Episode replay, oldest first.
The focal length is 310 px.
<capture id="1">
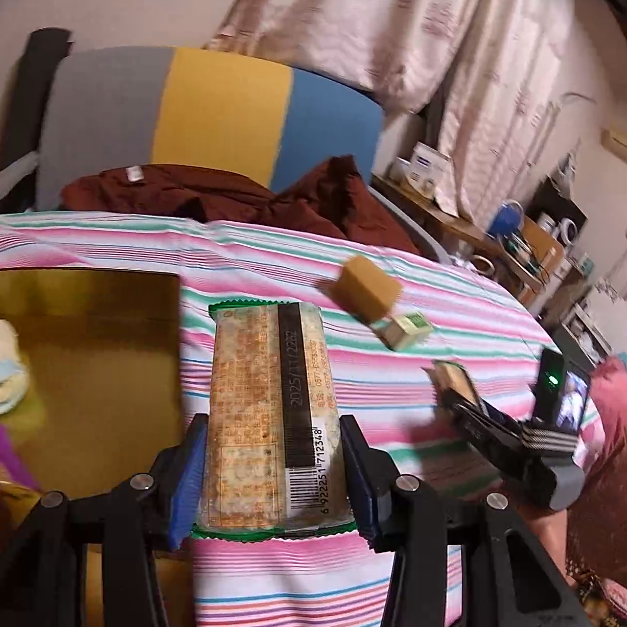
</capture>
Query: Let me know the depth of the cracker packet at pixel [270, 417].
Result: 10.9 centimetres
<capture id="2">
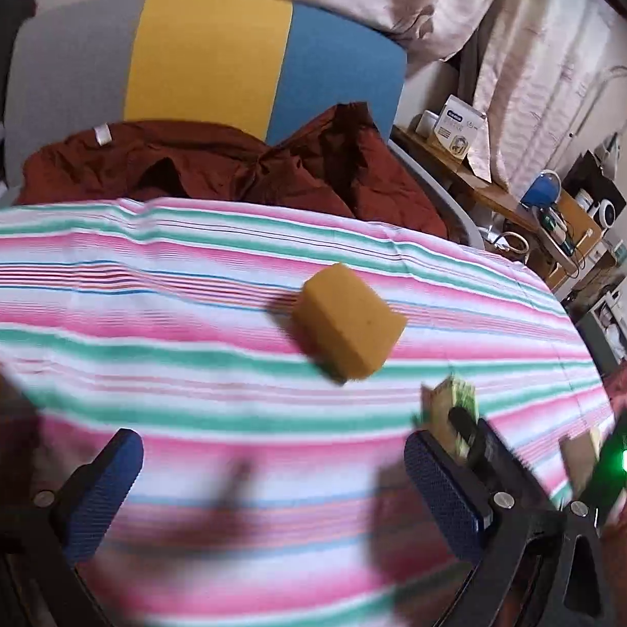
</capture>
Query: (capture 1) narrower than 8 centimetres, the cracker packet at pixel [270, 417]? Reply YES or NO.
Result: YES
